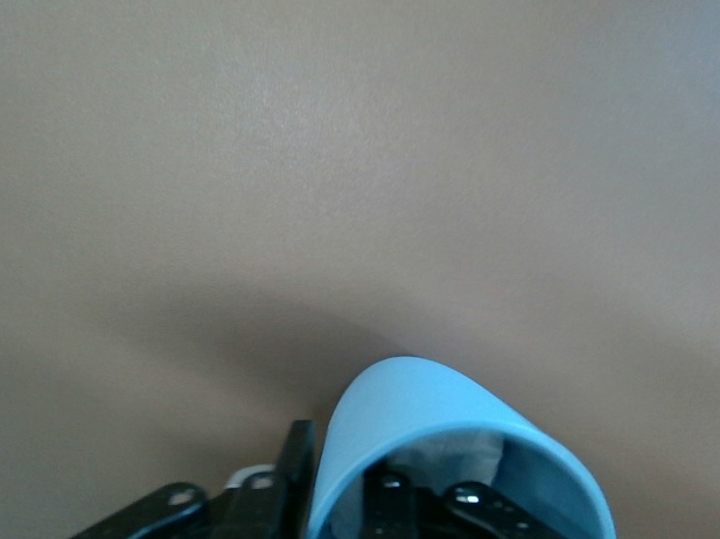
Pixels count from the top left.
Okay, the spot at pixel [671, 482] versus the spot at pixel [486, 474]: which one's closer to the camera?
The spot at pixel [486, 474], I think.
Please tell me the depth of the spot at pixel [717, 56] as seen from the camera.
It's 8.1 in away.
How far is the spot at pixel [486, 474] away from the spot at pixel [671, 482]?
~4.5 in
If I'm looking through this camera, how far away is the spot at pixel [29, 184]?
It's about 7.7 in away.
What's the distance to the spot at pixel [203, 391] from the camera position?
That's 8.1 in.
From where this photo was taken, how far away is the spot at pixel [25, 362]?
7.9 in or so.
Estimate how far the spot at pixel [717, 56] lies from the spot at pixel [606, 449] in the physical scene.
About 7.6 in apart.
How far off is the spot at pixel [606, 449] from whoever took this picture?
Roughly 8.7 in from the viewpoint.
